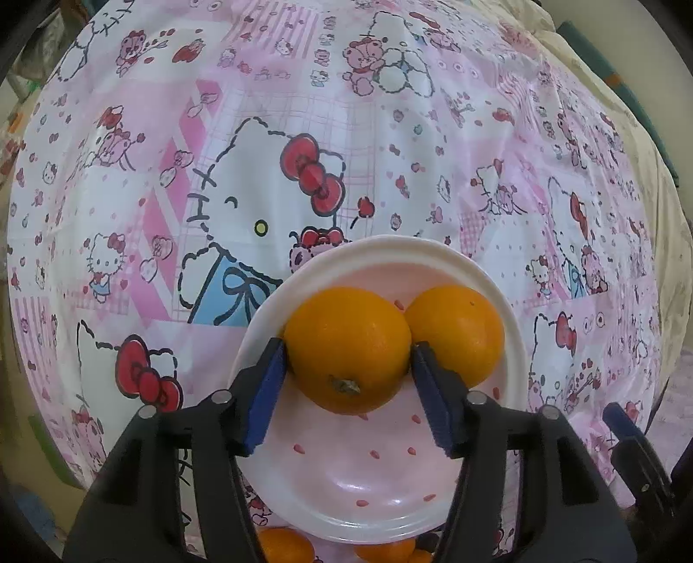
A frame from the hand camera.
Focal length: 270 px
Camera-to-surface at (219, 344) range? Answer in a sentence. I'd estimate 12.6 cm.
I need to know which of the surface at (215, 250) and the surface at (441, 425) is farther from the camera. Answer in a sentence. The surface at (215, 250), it's more distant.
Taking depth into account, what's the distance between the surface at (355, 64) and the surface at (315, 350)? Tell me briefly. Around 23.0 cm.
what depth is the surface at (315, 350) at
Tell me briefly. 10.3 cm from the camera.
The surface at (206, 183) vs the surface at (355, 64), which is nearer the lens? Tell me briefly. Should be the surface at (206, 183).
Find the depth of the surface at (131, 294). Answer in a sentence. I'd estimate 10.6 cm.
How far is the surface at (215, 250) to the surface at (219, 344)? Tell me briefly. 5.0 cm
